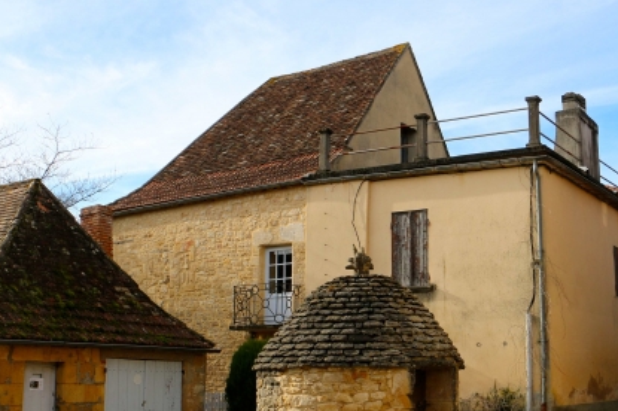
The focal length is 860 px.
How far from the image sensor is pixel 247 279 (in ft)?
61.6

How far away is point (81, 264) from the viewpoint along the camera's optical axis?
15.8m

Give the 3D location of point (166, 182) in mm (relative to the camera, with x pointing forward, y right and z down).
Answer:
(21581, -3545, -560)

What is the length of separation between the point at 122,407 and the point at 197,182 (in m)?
7.15

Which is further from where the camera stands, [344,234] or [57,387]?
[344,234]

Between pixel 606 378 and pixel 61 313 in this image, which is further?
pixel 606 378

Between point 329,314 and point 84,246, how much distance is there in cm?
747

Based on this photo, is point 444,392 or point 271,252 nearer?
point 444,392

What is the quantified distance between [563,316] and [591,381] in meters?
2.10

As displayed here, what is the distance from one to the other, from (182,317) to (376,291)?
9.85 meters

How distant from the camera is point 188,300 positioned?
64.7ft

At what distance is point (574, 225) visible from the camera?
1704cm

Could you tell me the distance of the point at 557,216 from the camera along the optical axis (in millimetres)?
16282

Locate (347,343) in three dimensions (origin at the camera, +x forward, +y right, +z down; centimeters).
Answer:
(989, 45, 161)

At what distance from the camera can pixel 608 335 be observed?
18301mm

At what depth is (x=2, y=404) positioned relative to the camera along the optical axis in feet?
42.0

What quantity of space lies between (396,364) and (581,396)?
8345 millimetres

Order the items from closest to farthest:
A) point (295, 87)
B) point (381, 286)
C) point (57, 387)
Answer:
point (381, 286), point (57, 387), point (295, 87)

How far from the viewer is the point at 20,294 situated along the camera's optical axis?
1378 centimetres

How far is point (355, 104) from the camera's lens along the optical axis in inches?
797

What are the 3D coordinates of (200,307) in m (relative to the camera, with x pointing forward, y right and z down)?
(19.46, -2.46, 2.32)

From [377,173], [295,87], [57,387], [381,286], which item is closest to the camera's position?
[381,286]

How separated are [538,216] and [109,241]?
10848mm
